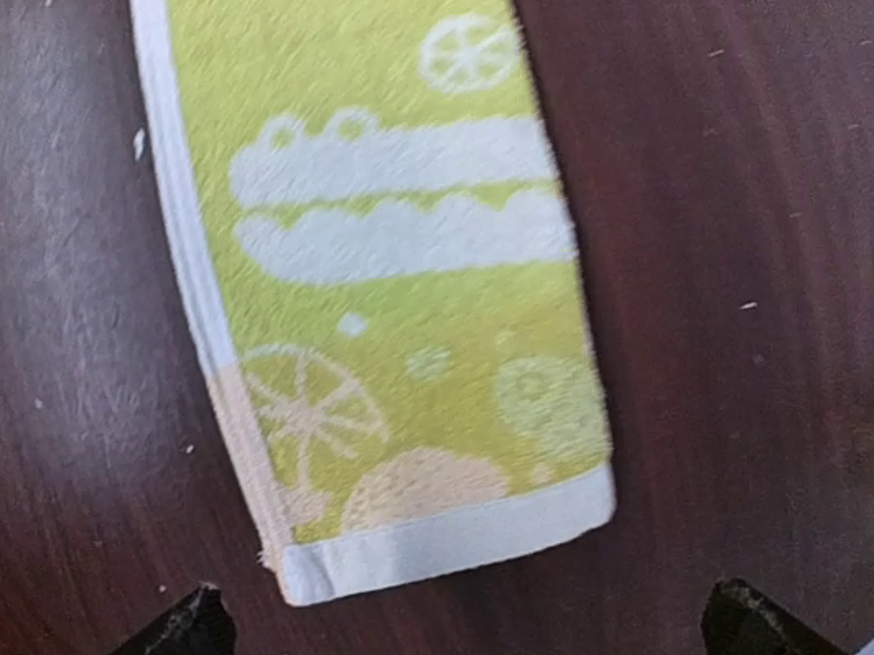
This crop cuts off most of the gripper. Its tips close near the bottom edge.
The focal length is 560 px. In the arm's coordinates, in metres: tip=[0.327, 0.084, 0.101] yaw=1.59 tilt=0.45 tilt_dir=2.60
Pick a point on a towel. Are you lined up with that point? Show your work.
Towel: pixel (372, 236)
Spot straight below the gripper: (405, 488)
Gap right in the picture ≈ -0.007 m
Gap up in the picture ≈ 0.081 m
Picture right, in the arm's axes = (cos(yaw), sin(yaw)) = (cos(1.59), sin(1.59)) = (-0.019, 1.000)
Picture up, in the arm's axes = (-sin(yaw), cos(yaw)) = (-1.000, -0.019)
Move = gap right × picture right + gap up × picture up = -0.007 × (-0.019, 1.000) + 0.081 × (-1.000, -0.019) = (-0.081, -0.009) m
Target = tip + move = (0.327, 0.084) + (-0.081, -0.009) = (0.246, 0.075) m
Distance to move = √((-0.081)² + (-0.009)²) = 0.081 m
Lined up (within 0.02 m)? 0.081 ≥ 0.02, so no
